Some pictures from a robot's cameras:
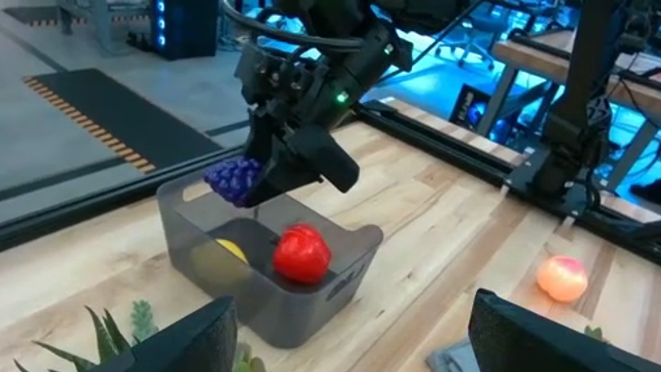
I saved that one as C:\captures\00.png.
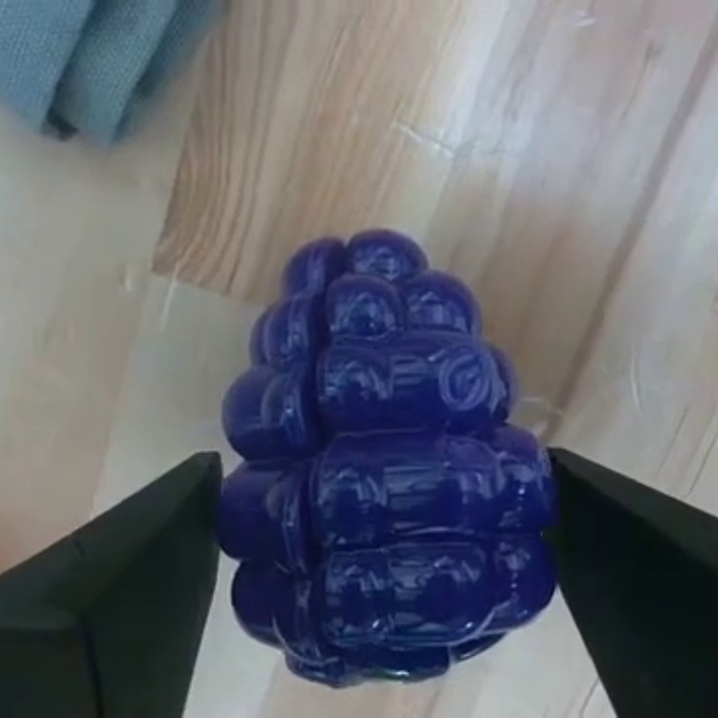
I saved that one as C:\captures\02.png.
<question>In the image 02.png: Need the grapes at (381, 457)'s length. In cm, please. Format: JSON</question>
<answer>{"value_cm": 6.1}</answer>
